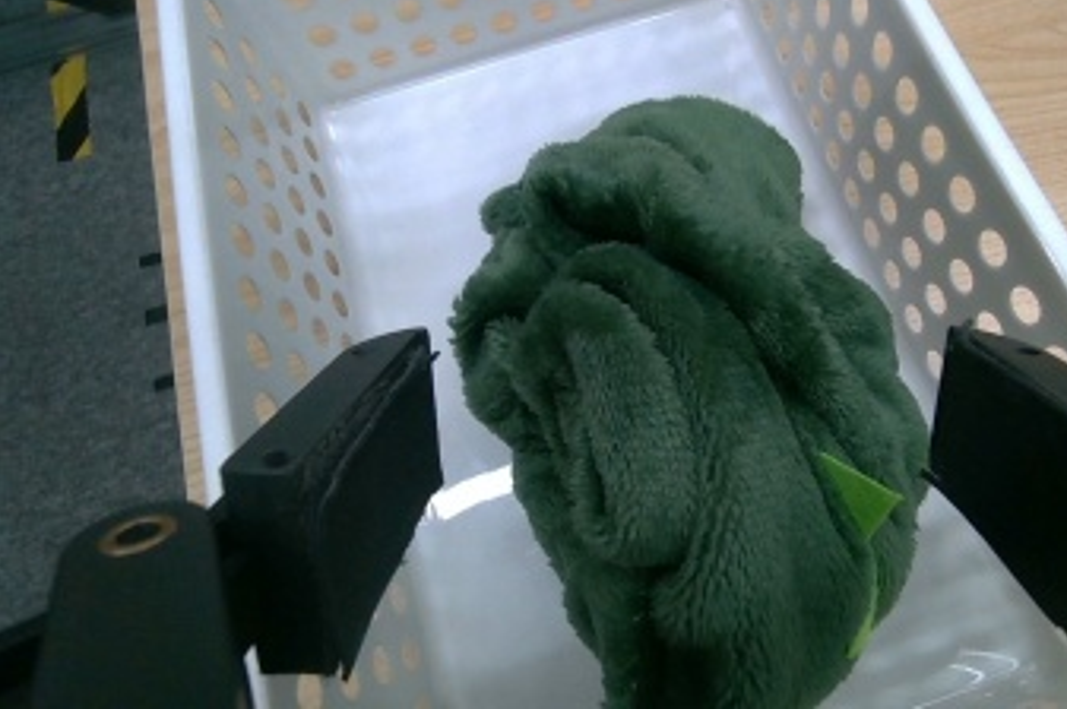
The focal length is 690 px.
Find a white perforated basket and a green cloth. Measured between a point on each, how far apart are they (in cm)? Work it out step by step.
White perforated basket: pixel (378, 71), depth ≈ 23.3 cm
Green cloth: pixel (672, 340), depth ≈ 11.5 cm
Gap in the image plane ≈ 12.7 cm
Depth gap = 23.3 - 11.5 = 11.8 cm
Total distance = √(gap in the image plane² + depth gap²) = √(12.7² + 11.8²) = 17.3 cm
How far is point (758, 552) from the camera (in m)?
0.101
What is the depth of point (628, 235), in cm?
13.8
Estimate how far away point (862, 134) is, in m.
0.187
